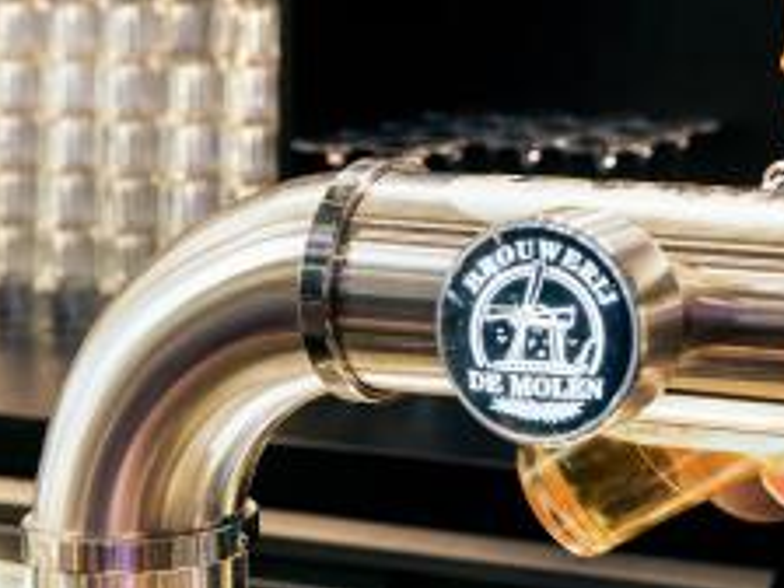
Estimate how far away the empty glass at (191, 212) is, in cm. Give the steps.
Endpoints: (172, 179), (172, 242)
True size: about 7.7 cm
Size in pixels = 242 - 179 = 63 px
Focal length: about 2660 px
Depth = focal length * true size / size in pixels = 2660 * 7.7 / 63 = 325.1 cm
